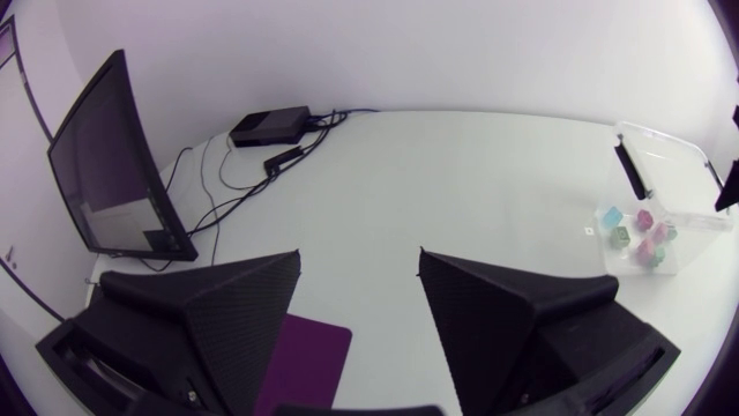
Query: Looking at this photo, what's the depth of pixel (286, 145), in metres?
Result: Estimated at 0.692 metres.
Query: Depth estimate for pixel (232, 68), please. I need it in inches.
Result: It's 28.6 inches away.
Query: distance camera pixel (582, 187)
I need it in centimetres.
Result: 37.6 centimetres from the camera.
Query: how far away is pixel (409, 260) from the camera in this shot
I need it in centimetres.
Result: Close to 37.6 centimetres.
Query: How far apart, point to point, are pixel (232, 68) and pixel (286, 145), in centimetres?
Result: Roughly 35.3 centimetres in a straight line.
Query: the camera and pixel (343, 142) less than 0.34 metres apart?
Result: nope
